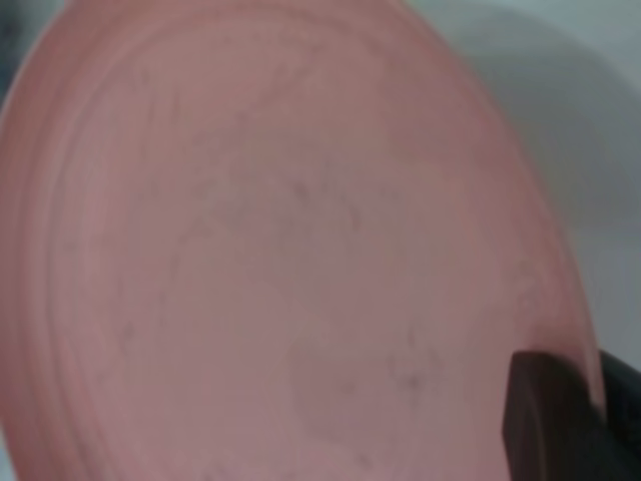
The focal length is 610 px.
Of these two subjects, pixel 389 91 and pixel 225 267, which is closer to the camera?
pixel 389 91

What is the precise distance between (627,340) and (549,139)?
5.9 cm

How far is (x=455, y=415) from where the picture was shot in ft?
0.449

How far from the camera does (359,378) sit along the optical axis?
15.0 cm

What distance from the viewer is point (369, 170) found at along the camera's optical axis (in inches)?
5.68

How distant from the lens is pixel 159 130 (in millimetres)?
176

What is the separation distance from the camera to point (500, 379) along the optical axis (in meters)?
0.130

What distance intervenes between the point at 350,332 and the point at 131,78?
0.096m

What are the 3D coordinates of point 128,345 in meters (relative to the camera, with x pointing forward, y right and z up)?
(0.192, -0.058, -0.031)

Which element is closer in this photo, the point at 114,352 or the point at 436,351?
the point at 436,351

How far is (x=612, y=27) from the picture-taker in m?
0.162

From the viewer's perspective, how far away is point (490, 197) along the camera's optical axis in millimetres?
130

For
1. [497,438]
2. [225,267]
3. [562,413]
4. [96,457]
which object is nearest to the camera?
[562,413]

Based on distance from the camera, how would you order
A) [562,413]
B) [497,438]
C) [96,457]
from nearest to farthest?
[562,413]
[497,438]
[96,457]

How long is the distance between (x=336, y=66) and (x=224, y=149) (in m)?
0.040

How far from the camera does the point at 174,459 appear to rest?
0.185 m

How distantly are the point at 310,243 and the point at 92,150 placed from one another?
0.081 metres

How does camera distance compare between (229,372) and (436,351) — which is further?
(229,372)

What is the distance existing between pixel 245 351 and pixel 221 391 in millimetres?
15

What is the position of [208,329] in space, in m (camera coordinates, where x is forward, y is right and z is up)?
(0.175, -0.030, -0.024)

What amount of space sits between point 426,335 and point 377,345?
0.043 feet

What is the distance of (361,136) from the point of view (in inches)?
5.69

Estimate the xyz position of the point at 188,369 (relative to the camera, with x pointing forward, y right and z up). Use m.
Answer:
(0.180, -0.037, -0.036)
